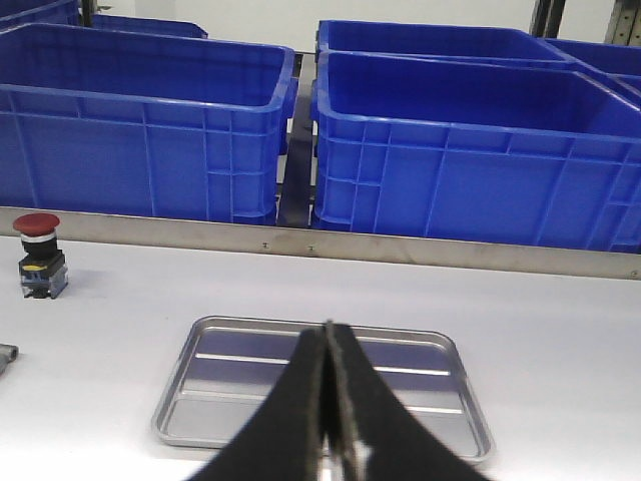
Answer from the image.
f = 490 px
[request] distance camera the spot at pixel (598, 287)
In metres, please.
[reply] 0.587 m.
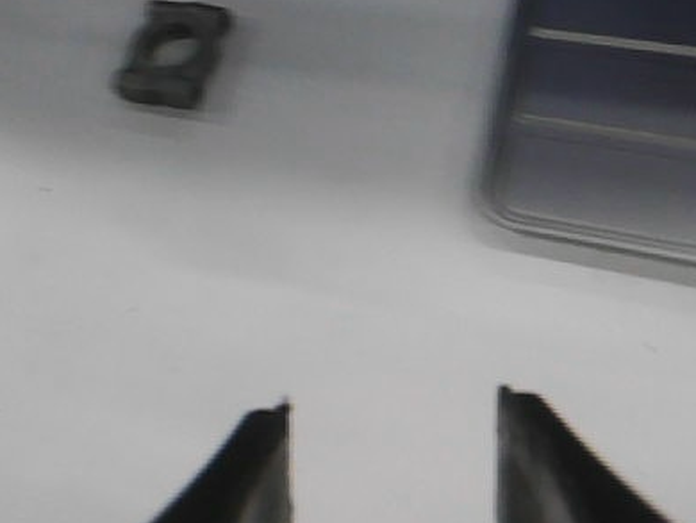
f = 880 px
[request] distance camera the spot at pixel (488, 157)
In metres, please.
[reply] 0.351 m.
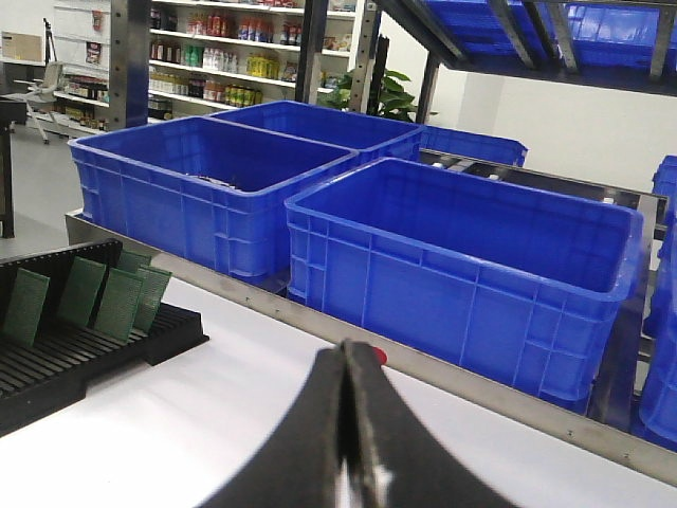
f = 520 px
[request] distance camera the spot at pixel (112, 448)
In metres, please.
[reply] 0.480 m.
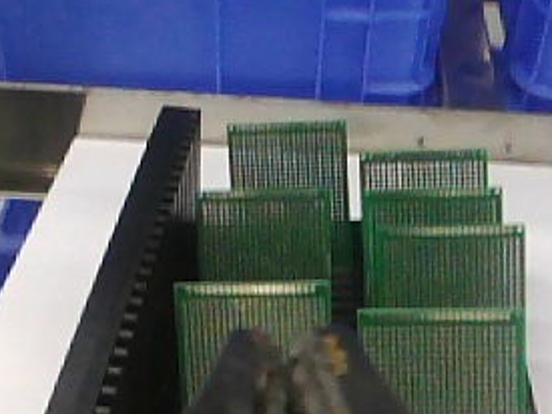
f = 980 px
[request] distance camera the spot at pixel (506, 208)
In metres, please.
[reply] 0.595 m.
